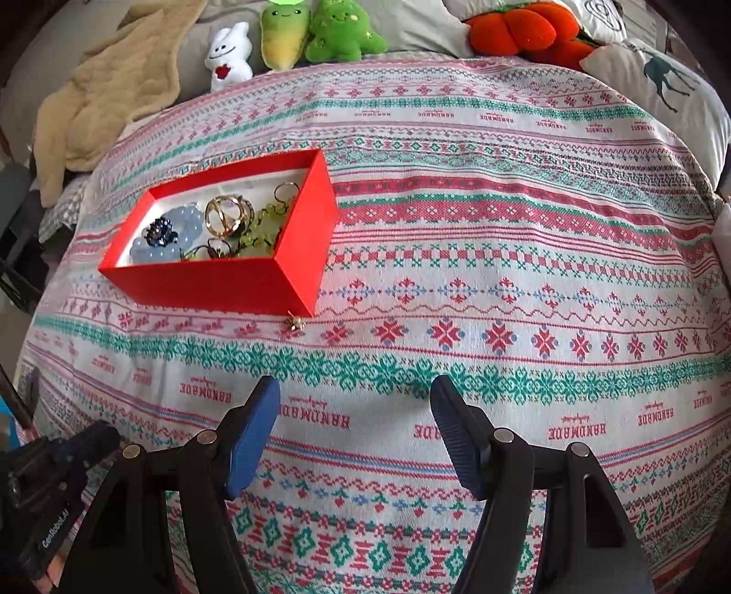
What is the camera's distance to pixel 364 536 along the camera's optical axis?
10.0cm

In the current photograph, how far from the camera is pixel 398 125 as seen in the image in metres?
0.255

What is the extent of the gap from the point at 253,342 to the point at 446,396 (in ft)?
0.351

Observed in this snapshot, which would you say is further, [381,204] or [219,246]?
[381,204]

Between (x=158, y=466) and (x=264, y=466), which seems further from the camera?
(x=264, y=466)

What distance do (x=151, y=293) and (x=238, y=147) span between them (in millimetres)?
201

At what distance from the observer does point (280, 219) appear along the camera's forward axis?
15.7 cm

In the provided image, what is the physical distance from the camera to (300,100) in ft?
0.952

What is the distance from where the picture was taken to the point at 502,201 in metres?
0.177

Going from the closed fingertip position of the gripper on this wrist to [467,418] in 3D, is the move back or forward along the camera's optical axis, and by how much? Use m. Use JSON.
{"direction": "back", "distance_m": 0.046}

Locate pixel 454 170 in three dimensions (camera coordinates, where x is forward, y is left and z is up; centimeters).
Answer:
(20.1, -7.9, 11.4)

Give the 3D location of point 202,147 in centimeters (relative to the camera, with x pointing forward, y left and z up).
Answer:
(31.8, 22.9, 23.9)

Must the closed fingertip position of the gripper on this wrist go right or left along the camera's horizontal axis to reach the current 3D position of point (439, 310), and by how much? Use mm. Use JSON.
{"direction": "right", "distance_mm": 43}

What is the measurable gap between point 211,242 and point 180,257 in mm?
26

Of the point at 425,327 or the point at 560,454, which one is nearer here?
the point at 560,454

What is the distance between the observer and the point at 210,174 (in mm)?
183

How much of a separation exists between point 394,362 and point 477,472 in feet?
0.243

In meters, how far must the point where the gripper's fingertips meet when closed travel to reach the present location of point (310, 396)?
0.027

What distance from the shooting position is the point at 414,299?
0.528 feet

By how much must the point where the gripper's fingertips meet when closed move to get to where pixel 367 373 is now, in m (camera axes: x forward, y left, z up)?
(0.004, -0.004, 0.006)

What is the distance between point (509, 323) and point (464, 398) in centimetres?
4.7

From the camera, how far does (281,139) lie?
0.836ft

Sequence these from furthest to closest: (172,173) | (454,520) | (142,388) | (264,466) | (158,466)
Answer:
1. (172,173)
2. (142,388)
3. (264,466)
4. (454,520)
5. (158,466)

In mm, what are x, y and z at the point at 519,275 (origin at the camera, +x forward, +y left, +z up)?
(152, -100, 21)

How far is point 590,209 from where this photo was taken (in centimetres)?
16.7

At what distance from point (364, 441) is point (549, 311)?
0.414ft

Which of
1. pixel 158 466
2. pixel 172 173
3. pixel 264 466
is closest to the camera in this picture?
pixel 158 466
